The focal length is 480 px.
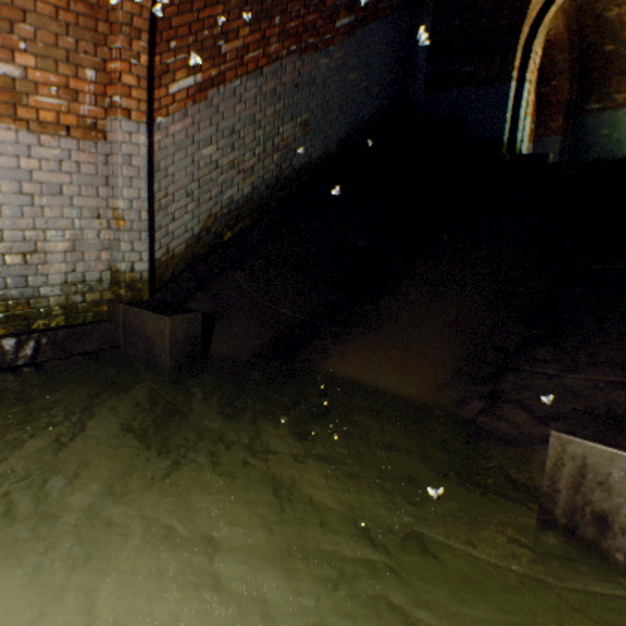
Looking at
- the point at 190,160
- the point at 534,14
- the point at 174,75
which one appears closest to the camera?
the point at 174,75

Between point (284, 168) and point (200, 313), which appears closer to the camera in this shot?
point (200, 313)

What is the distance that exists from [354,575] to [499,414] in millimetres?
1359

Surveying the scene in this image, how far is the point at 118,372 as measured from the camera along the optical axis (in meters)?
4.03

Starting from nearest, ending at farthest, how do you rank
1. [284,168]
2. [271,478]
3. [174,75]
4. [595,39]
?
[271,478], [174,75], [284,168], [595,39]

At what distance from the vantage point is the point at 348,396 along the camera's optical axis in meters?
3.70

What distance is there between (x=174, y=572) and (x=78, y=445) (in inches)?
51.1

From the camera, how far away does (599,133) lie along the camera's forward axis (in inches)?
562

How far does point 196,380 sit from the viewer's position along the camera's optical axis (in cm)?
408

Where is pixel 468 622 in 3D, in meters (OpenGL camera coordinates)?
(0.62, -1.25, -1.98)

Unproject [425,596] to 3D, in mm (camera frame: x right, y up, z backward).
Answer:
(479, -1232, -2118)

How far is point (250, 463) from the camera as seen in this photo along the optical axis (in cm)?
337

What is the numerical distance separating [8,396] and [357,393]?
8.51 ft

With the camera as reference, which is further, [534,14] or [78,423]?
[534,14]

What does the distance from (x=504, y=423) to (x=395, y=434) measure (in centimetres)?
69

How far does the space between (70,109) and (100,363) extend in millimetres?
2101

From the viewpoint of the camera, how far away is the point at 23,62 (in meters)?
3.41

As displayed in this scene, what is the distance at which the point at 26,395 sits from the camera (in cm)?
346

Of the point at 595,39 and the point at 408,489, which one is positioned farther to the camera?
the point at 595,39

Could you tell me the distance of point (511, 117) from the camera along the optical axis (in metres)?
11.3

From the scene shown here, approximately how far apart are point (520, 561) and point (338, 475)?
3.78ft

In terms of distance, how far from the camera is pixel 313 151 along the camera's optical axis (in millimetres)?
6180

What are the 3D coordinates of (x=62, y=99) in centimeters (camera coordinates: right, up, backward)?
(-200, 170, -367)
